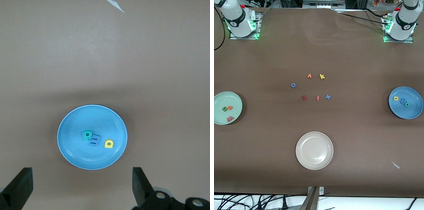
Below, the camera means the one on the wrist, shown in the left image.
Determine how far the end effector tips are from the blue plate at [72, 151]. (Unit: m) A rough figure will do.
0.35 meters

